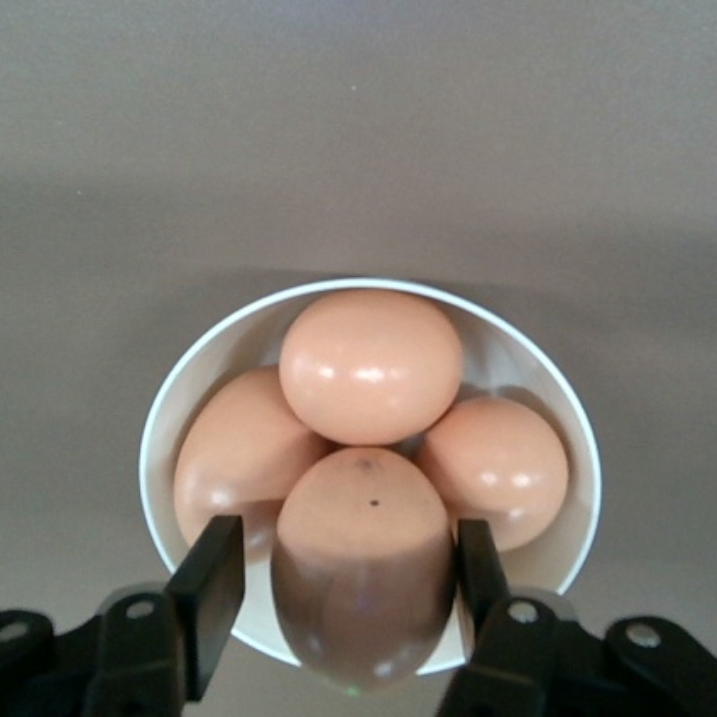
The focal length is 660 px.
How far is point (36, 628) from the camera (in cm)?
10.9
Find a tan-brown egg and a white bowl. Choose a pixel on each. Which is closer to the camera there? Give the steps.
Tan-brown egg: at (369, 366), depth: about 15.6 cm
White bowl: at (509, 366), depth: about 17.8 cm
Comparison: 15.6 < 17.8
Closer: tan-brown egg
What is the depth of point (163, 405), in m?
0.162
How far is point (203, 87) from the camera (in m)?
0.182
